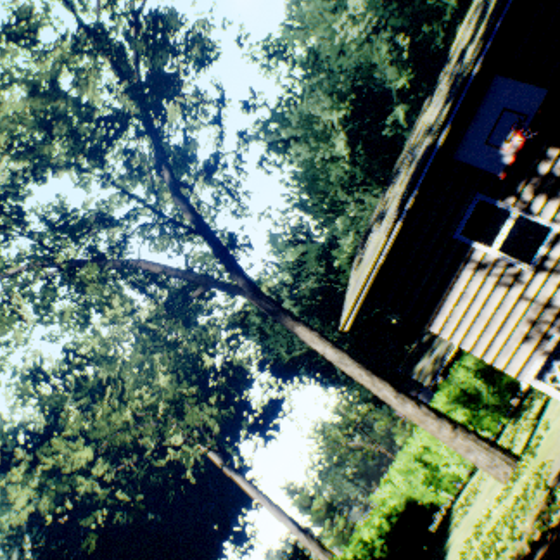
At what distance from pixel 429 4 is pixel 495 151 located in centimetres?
2319

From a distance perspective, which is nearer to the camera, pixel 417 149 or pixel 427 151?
pixel 427 151

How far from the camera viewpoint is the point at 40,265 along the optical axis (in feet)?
61.5

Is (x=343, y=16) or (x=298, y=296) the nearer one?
(x=343, y=16)

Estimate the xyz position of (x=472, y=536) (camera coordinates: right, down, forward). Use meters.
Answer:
(4.63, 6.43, 15.41)

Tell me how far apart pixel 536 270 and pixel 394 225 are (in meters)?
2.82

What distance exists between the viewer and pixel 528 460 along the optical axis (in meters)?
14.3

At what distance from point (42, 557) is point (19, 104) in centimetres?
3212

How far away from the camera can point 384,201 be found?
1638cm

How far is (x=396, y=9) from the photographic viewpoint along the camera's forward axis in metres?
33.8

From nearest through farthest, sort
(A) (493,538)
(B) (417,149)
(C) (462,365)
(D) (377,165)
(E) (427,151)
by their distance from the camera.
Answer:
(E) (427,151) → (A) (493,538) → (B) (417,149) → (C) (462,365) → (D) (377,165)

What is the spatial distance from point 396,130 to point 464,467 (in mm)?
17586

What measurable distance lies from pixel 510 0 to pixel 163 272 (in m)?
12.3

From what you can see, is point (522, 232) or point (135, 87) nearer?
point (135, 87)

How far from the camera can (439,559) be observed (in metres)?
19.1

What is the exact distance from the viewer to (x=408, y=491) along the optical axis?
2776cm

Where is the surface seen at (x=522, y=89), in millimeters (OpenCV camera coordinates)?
(4368, -3597, 11289)

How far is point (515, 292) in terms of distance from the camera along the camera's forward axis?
1235cm

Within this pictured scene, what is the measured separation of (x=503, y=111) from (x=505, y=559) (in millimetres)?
7943

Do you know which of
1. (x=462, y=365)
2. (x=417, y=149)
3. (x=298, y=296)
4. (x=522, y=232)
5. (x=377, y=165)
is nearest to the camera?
(x=417, y=149)

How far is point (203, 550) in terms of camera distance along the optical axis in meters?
42.8

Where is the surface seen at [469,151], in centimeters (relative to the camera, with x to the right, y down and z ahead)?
(362, -260, 1190)

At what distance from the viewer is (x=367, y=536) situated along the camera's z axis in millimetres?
19838
